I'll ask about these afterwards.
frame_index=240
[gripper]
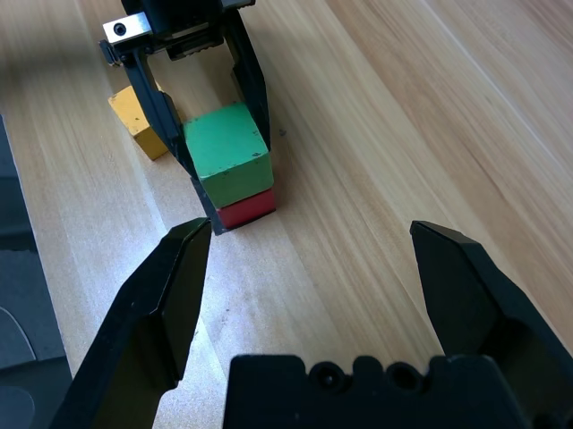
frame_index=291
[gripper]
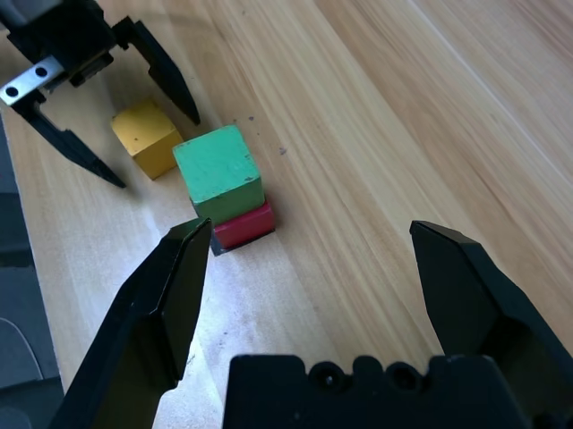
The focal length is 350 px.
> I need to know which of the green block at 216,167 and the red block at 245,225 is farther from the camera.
red block
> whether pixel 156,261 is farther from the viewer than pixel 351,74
No
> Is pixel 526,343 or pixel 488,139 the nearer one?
pixel 526,343
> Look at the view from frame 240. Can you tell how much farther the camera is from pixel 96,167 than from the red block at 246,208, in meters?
0.039
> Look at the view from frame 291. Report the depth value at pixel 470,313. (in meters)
0.089
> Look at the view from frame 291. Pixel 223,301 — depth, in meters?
0.247
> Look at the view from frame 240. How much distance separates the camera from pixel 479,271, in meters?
0.089
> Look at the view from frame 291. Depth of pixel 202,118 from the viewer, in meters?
0.305
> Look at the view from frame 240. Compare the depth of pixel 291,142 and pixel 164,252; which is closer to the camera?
pixel 164,252
